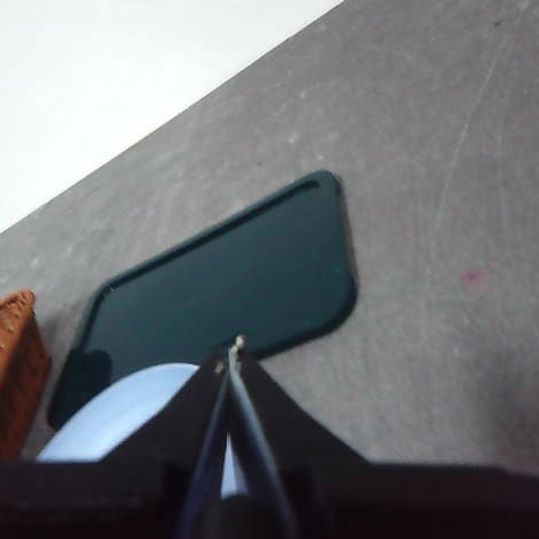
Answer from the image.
To bring the fingertips to the plate located at <121, 417>, the gripper must move 3 inches to the left, 6 inches down and 7 inches forward.
In the pointing direction, the distance still to close between the jaws and the black tray located at <232, 274> is 10 inches.
